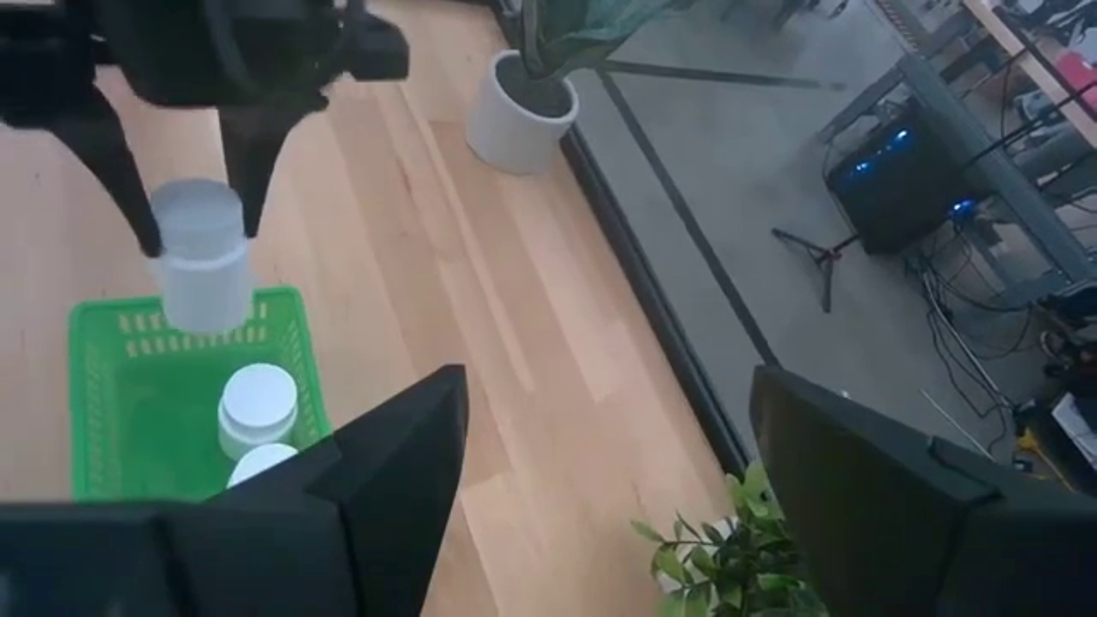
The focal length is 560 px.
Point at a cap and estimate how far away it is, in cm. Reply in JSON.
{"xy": [199, 220], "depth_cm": 23.8}
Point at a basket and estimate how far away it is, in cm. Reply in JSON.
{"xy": [139, 403], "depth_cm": 32.9}
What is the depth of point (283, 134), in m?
0.239
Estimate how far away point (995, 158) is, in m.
2.467
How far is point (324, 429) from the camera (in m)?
0.317
